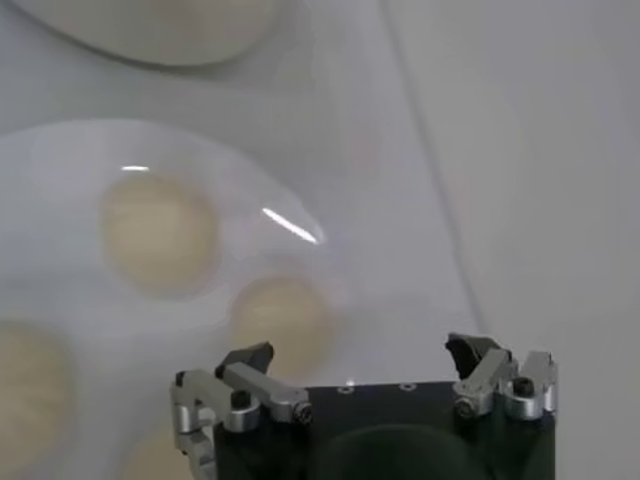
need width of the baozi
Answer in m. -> Approximately 0.090 meters.
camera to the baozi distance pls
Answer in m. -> It's roughly 0.321 meters from the lens.
